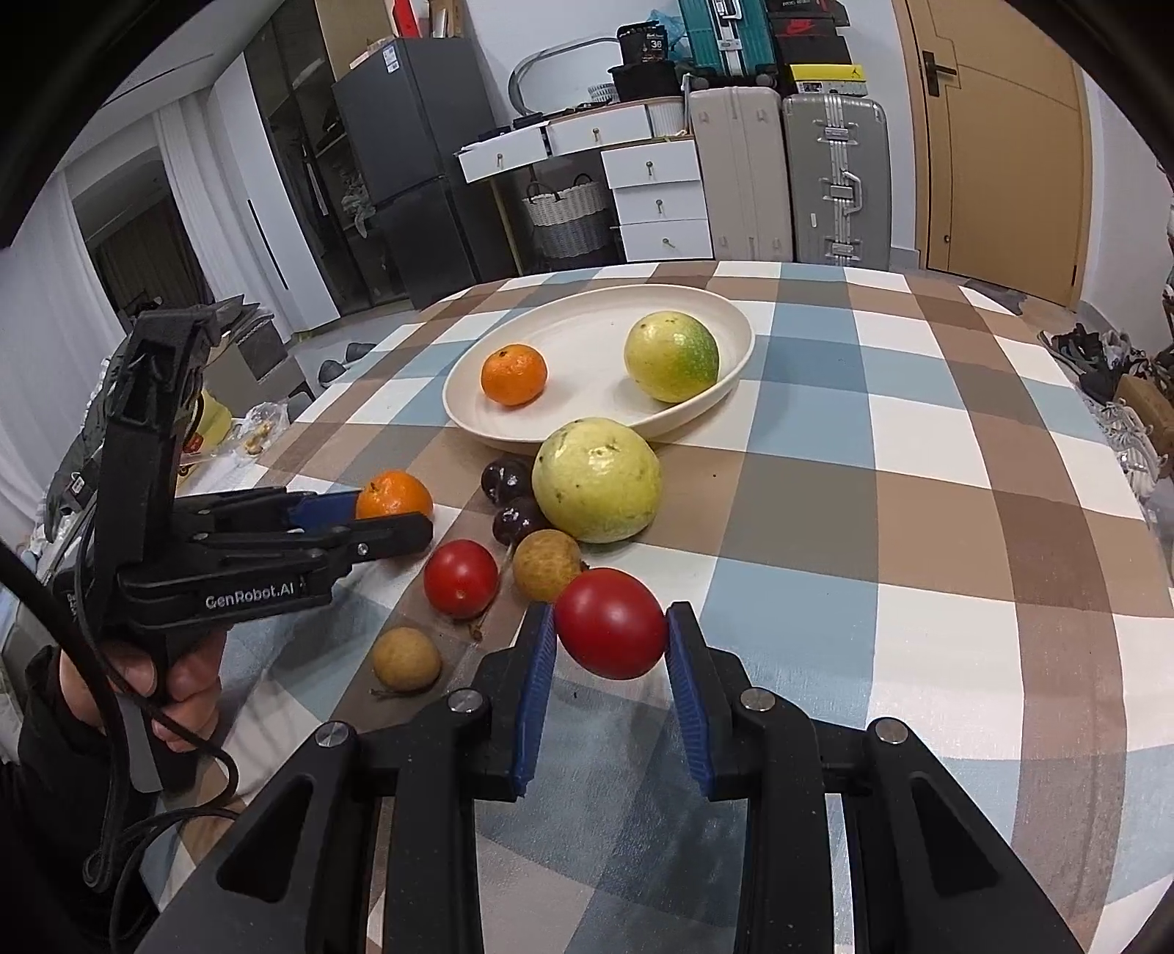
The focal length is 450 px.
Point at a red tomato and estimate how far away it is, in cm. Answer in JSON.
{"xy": [610, 623], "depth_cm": 10.9}
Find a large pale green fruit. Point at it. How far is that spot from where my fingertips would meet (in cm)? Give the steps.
Where the fingertips would meet: at (613, 631), depth ≈ 12.9 cm
Large pale green fruit: at (596, 480), depth ≈ 15.5 cm
Forward = object depth − fingertip depth = 15.5 − 12.9 = 2.6 cm
Right of the fingertips ≈ -0.6 cm
Down from the fingertips ≈ -4.6 cm
Distance = √(forward² + right² + down²) = √(2.6² + (-0.6)² + (-4.6)²) = 5.3 cm
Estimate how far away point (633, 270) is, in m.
0.44
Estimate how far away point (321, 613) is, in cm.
19.4
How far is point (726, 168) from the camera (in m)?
1.19
